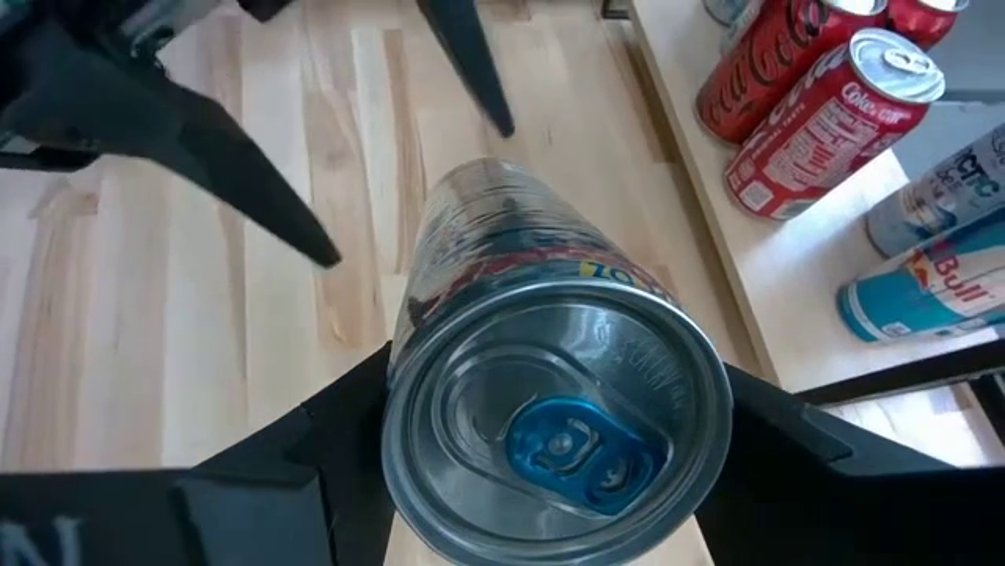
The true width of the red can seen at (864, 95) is 6.2cm.
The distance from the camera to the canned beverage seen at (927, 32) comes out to 32.3cm.
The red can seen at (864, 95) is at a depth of 27.6cm.
